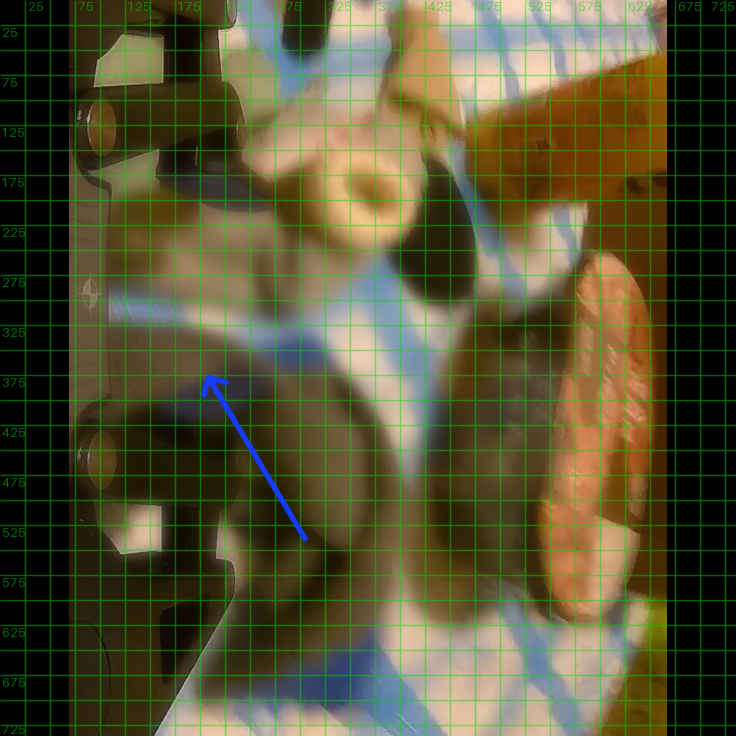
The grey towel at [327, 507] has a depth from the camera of 19 cm.
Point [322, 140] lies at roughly 20 cm from the camera.
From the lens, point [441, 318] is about 32 cm away.
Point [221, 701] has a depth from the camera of 21 cm.
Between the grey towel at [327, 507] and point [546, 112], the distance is 27 cm.
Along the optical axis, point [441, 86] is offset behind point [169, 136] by 24 cm.
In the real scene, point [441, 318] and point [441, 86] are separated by 14 cm, point to point.
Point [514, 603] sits 36 cm from the camera.
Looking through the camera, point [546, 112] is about 31 cm away.
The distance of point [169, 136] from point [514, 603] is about 38 cm.
